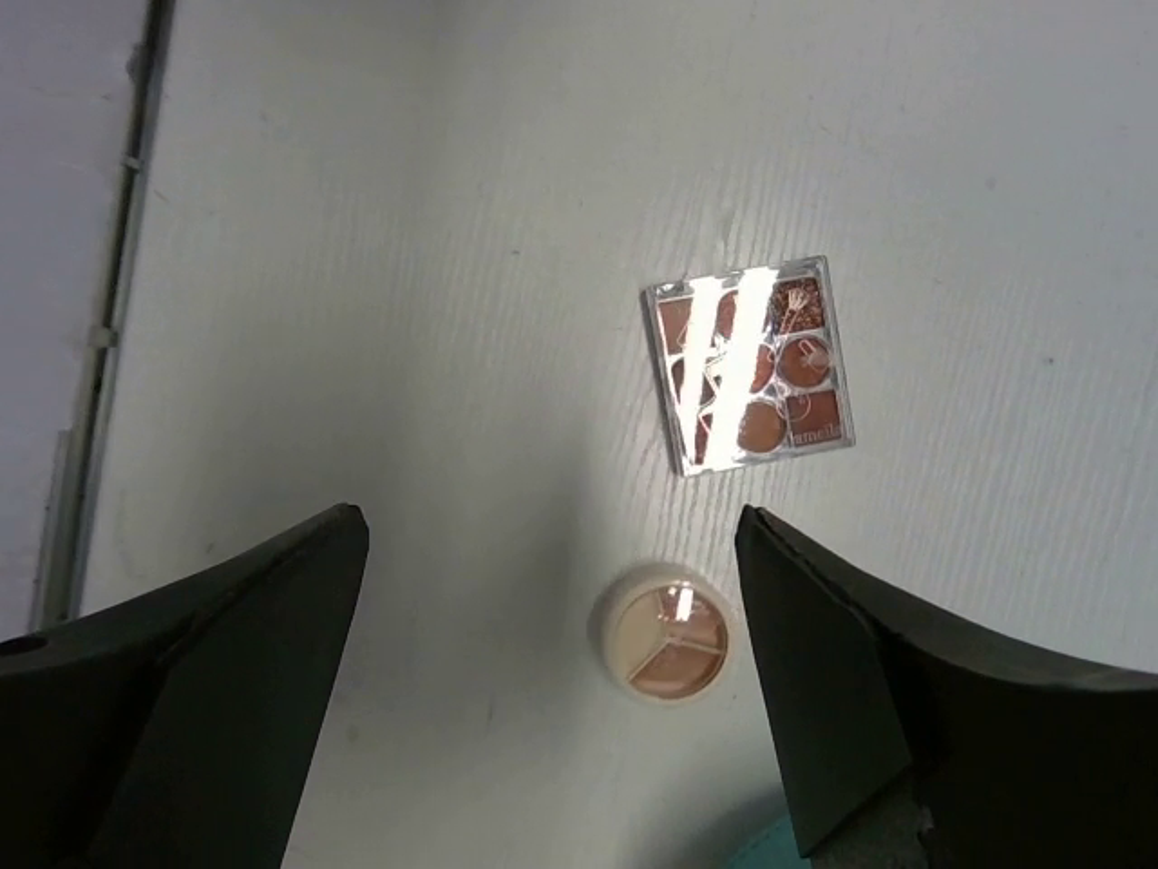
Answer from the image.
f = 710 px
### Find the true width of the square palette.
0.068 m

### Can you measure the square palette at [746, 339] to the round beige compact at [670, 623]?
0.108 m

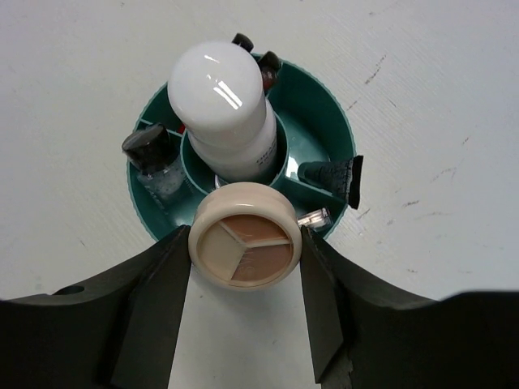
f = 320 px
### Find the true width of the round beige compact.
0.046 m

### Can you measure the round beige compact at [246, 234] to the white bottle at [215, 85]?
0.062 m

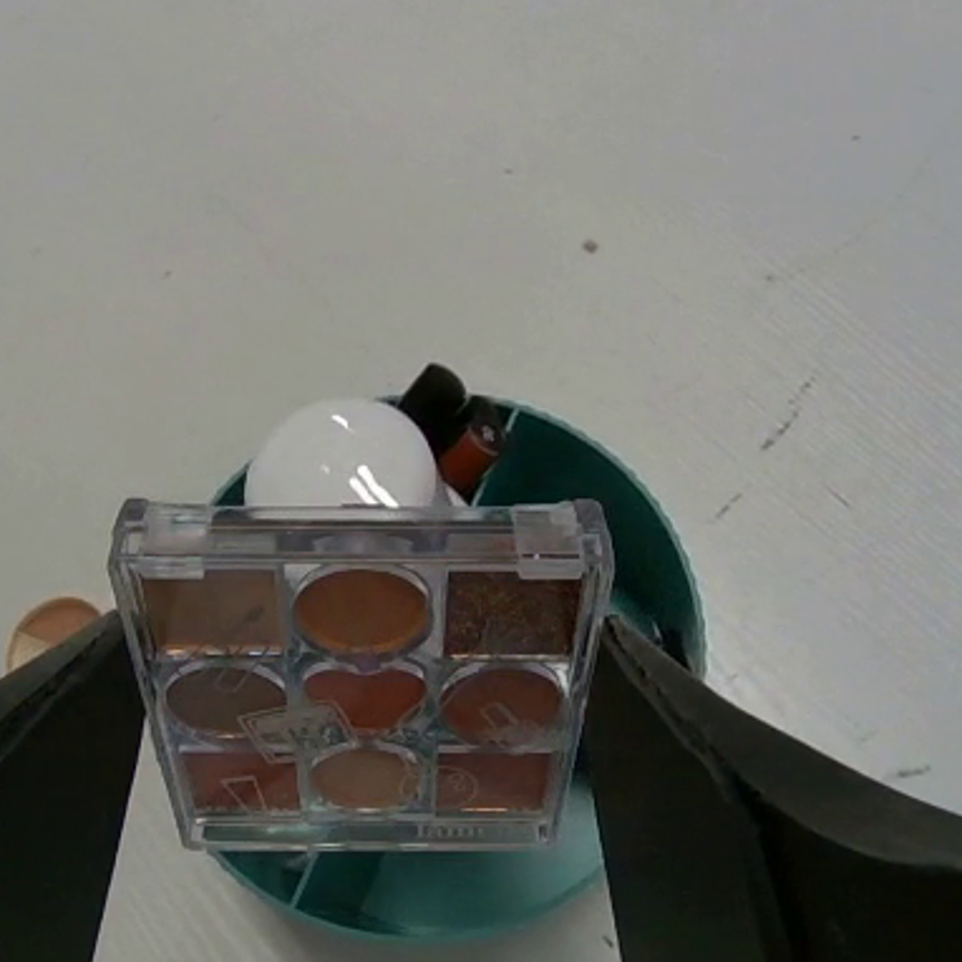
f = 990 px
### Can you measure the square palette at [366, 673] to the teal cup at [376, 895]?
0.176 m

